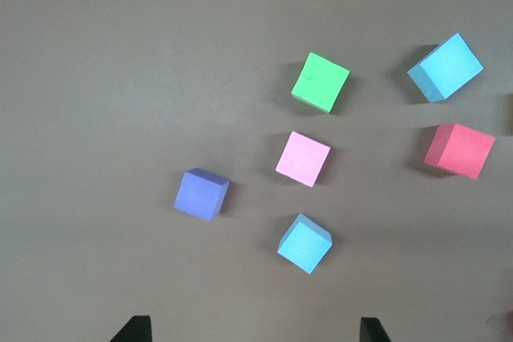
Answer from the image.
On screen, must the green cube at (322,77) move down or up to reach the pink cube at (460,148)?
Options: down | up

down

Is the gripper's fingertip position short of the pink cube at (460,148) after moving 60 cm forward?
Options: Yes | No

No

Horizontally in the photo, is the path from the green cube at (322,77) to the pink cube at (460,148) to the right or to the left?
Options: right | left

right

